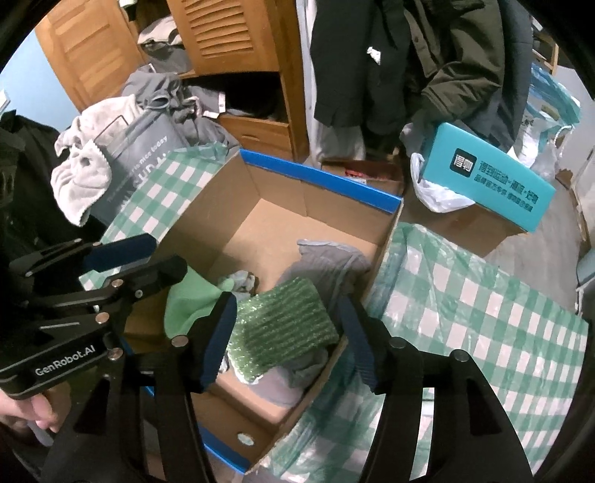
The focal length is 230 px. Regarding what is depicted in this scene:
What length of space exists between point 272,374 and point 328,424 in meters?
0.10

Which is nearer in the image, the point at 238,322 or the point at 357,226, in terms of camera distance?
the point at 238,322

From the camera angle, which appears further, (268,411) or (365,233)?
(365,233)

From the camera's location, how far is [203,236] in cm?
30.6

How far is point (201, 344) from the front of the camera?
2.94 inches

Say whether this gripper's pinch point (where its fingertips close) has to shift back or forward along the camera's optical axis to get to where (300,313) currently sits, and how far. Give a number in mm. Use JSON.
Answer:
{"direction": "forward", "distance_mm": 81}

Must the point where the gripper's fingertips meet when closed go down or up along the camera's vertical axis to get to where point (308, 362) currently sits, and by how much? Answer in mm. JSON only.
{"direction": "down", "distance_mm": 78}

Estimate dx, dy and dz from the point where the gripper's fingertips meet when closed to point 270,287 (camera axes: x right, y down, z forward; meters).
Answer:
(-0.025, 0.028, 0.185)

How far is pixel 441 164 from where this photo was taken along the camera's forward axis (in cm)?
37.1

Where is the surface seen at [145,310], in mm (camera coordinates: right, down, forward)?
(-190, 93, 254)

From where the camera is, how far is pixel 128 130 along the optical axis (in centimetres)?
40.9

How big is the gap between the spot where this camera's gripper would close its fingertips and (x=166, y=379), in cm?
8.5

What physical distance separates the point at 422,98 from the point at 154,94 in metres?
0.62

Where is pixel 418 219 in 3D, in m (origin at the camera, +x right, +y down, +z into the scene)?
(0.359, -0.057, 0.556)

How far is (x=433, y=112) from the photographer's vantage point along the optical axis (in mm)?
317

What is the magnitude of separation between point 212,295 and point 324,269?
136 millimetres

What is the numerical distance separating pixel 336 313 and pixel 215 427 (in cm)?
18.2

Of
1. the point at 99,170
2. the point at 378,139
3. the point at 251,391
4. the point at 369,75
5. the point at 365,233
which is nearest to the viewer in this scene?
the point at 251,391

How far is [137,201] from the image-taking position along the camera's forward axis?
447mm

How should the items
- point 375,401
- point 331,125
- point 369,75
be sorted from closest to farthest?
point 375,401 → point 369,75 → point 331,125

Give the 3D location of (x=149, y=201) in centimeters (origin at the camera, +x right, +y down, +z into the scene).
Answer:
(-31.0, -8.7, 44.4)

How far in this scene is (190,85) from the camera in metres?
0.77

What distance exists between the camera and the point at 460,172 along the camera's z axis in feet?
1.17

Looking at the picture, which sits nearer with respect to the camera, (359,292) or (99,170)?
(359,292)

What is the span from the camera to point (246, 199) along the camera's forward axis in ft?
1.17

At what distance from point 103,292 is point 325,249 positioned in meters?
0.22

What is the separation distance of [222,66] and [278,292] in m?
0.77
